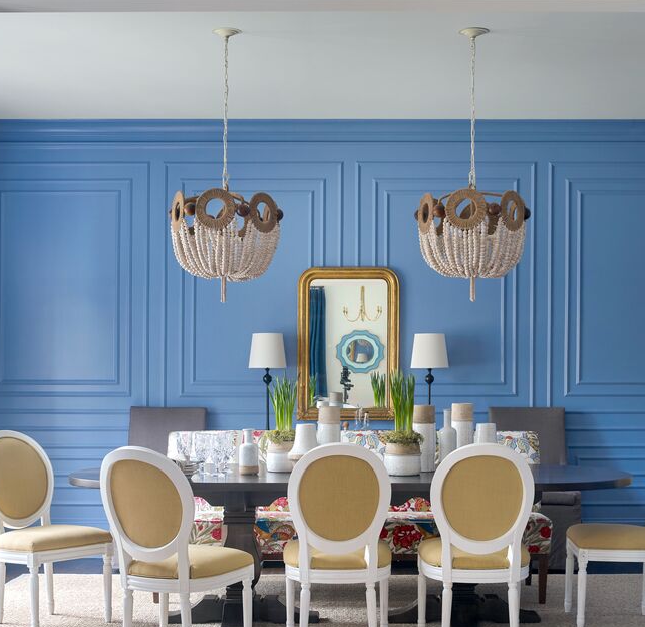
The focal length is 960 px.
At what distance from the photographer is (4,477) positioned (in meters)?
4.59

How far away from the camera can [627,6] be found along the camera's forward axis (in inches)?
115

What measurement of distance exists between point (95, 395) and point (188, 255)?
75.5 inches

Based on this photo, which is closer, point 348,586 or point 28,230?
point 348,586

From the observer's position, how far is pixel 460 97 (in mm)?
5933

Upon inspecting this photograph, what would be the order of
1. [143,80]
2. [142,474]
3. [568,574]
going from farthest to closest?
1. [143,80]
2. [568,574]
3. [142,474]

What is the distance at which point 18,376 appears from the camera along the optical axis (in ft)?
21.4

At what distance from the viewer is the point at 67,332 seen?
6510mm

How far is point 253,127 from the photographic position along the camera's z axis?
255 inches

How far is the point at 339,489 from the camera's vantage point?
12.8 feet

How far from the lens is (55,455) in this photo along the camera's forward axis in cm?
646

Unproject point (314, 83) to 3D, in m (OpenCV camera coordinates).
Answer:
(-0.05, -1.33, 5.67)

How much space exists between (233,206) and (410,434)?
4.78 feet

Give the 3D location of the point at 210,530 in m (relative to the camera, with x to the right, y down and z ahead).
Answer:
(-0.62, 1.20, 5.33)

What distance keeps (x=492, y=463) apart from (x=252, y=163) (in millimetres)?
3250

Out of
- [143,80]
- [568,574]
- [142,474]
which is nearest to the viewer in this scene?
[142,474]

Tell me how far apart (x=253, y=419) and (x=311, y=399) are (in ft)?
1.35

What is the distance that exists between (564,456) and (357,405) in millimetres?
1393

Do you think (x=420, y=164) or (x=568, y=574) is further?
(x=420, y=164)

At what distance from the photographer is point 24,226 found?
6.56 m

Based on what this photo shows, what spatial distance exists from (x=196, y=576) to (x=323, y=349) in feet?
9.30

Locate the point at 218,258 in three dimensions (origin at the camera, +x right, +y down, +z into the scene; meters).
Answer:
(-0.53, -0.28, 4.93)

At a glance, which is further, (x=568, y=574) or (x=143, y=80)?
(x=143, y=80)
